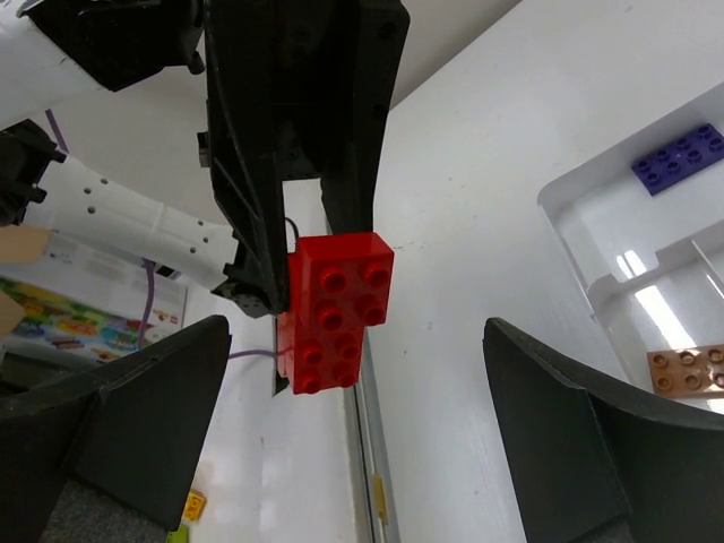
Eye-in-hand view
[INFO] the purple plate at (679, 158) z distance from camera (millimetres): 364
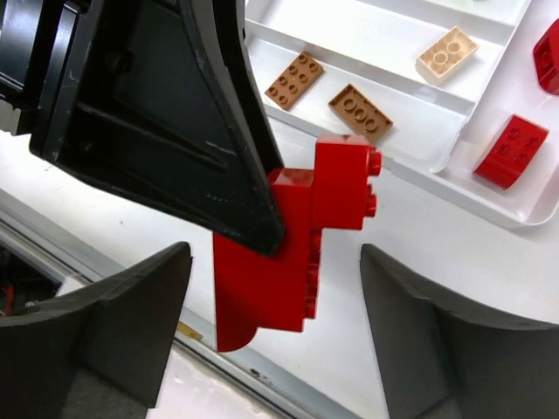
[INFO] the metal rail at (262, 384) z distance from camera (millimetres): 357
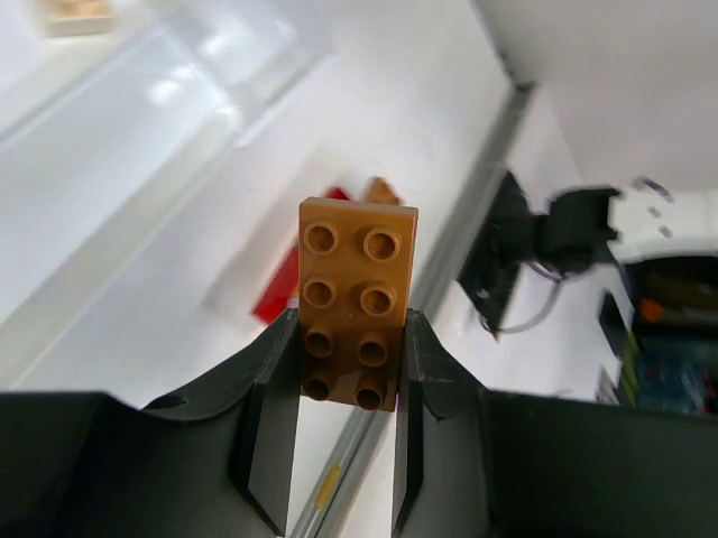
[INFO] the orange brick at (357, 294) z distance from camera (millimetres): 122
